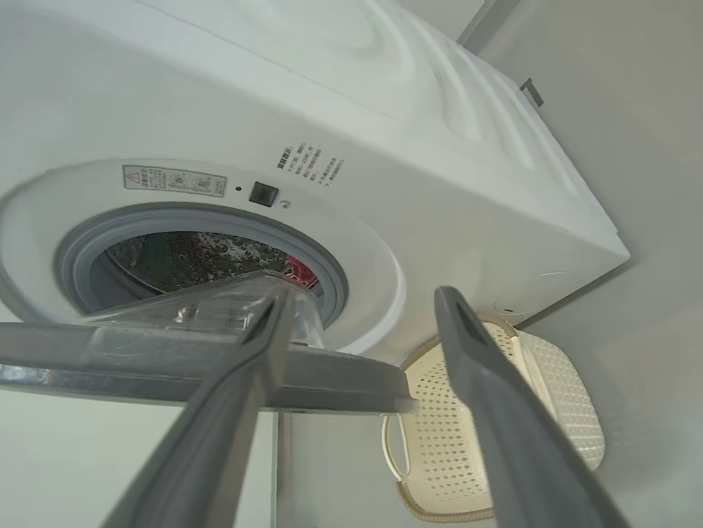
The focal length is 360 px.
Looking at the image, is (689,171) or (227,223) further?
(689,171)

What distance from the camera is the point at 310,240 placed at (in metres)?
0.342

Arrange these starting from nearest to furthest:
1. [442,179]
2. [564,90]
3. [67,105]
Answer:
[67,105], [442,179], [564,90]

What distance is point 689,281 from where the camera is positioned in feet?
1.280

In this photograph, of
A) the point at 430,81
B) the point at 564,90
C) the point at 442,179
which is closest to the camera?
the point at 442,179

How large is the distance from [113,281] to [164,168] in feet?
0.790

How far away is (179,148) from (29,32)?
0.087 meters

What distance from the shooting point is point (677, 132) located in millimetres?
440

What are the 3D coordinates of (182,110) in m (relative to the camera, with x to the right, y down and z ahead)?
(-0.101, -0.091, 0.220)

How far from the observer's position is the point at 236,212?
1.006ft

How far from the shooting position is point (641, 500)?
0.377 m

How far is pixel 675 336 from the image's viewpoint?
0.391 meters

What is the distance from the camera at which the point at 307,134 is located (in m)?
0.240

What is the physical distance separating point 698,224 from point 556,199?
0.183 metres

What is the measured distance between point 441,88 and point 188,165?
0.255 meters

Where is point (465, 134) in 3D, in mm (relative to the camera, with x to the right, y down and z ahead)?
(104, -117, 336)

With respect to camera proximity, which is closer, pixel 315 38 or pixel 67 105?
pixel 67 105

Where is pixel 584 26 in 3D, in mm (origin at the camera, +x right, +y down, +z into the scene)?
(391, -399, 613)

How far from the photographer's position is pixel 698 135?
41.5cm

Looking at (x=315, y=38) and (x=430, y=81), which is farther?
(x=430, y=81)

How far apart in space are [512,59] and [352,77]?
664 millimetres

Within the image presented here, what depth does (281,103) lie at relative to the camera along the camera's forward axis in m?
0.225

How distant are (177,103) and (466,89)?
0.308 meters
